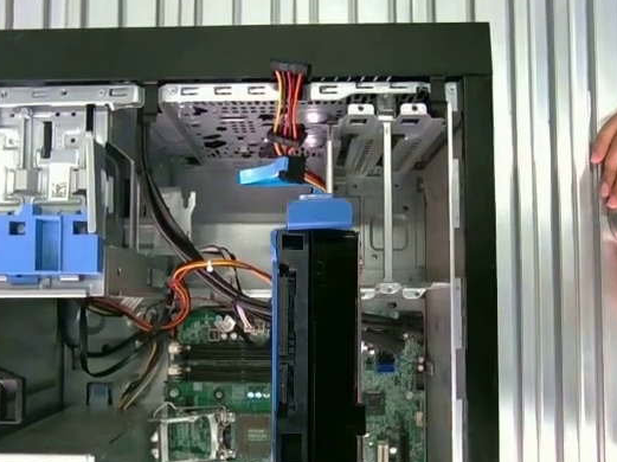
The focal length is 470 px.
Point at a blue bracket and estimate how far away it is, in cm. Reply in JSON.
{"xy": [30, 245], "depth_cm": 30.0}
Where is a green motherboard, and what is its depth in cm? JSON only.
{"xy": [230, 379], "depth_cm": 44.3}
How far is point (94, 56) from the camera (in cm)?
30.2
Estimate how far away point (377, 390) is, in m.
0.444
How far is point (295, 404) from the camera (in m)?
0.129
